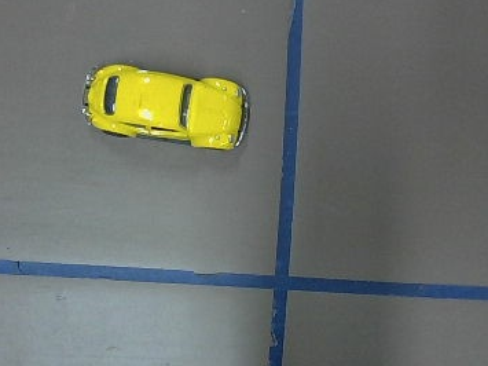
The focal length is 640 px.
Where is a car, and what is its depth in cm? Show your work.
Pixel: (132, 102)
Opposite edges: (83, 95), (247, 117)
Span in the image = sqrt((247 - 83)**2 + (117 - 95)**2) = 165 px
Real span ~ 11.5 cm
Depth = focal length * real span / span in the image = 640 * 11.5 / 165 = 44.6 cm
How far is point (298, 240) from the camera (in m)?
0.462
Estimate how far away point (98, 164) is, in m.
0.457
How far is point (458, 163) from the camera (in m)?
0.459
